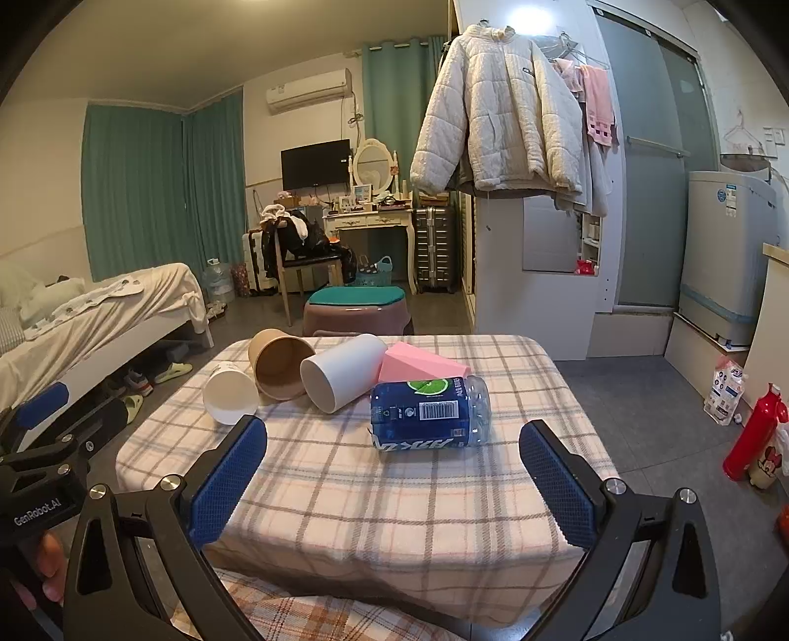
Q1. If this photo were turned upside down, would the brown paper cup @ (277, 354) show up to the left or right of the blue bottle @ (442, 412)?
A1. right

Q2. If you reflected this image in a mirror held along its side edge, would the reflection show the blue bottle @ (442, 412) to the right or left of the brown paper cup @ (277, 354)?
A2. left

